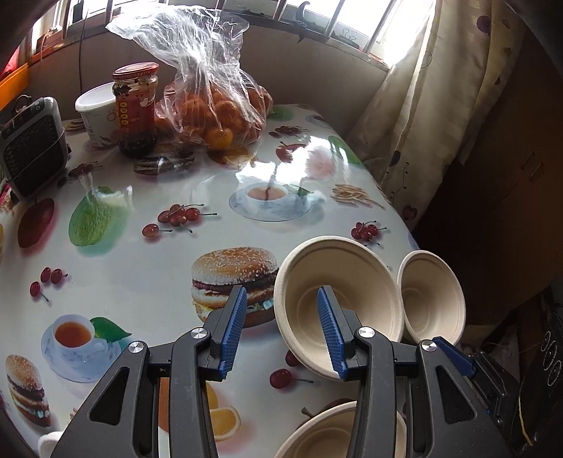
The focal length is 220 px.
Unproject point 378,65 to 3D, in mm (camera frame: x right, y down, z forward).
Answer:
(301, -525, 454)

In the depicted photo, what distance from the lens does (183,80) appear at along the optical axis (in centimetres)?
23.5

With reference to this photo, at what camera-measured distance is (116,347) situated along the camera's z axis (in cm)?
13.2

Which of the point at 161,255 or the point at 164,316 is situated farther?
the point at 161,255

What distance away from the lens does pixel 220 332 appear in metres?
0.079

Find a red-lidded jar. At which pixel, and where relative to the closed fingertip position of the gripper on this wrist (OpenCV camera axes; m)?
(135, 109), offset (-0.188, -0.200, 0.069)

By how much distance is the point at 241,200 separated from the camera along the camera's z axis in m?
0.265

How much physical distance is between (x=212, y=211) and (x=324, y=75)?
0.507 metres

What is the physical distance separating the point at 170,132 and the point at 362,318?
364mm

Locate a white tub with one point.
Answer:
[95,113]

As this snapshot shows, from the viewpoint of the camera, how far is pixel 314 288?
216 mm

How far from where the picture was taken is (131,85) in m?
0.169

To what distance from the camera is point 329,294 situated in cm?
10.9

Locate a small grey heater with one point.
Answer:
(32, 144)

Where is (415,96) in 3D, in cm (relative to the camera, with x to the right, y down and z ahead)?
(29.6, -30.7, 33.0)

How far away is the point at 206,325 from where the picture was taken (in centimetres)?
8.4

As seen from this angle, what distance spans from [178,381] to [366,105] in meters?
0.762

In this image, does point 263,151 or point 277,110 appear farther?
point 277,110

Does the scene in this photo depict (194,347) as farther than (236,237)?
No

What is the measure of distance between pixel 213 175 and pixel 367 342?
27.0 centimetres
